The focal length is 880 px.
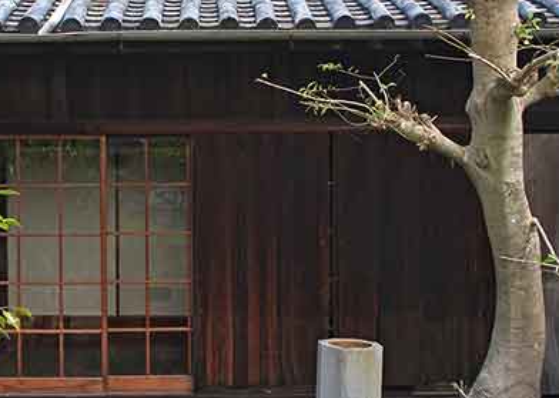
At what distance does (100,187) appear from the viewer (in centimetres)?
707

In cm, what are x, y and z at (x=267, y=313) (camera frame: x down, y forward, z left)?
(93, 724, 10)

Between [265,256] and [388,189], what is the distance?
3.72 feet

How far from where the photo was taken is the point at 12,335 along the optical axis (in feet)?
25.0

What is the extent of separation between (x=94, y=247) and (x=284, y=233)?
78.6 inches

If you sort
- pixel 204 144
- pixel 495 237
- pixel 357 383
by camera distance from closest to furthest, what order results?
pixel 495 237, pixel 357 383, pixel 204 144

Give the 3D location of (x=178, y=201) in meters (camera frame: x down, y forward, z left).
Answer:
(0.02, 7.69, 0.88)

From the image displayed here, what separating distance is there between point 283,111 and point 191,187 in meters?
0.95

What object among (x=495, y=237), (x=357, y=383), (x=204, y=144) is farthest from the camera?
(x=204, y=144)

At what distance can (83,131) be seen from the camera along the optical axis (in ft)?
22.8

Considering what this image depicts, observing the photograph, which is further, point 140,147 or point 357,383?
point 140,147

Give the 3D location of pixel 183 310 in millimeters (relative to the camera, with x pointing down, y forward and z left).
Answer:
(1040, 8260, 906)

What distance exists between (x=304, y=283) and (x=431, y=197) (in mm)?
1244

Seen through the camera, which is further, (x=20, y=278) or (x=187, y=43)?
(x=20, y=278)

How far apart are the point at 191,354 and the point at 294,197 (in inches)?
59.9

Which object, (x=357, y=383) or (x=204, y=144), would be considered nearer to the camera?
(x=357, y=383)

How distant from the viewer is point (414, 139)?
494 cm

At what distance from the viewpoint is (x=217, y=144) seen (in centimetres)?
710

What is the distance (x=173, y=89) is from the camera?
23.0 feet

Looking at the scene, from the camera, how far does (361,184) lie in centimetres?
724

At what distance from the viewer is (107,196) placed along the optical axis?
7.21 meters

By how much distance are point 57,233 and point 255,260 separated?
1.80 meters

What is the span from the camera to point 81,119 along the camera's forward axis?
22.8 feet
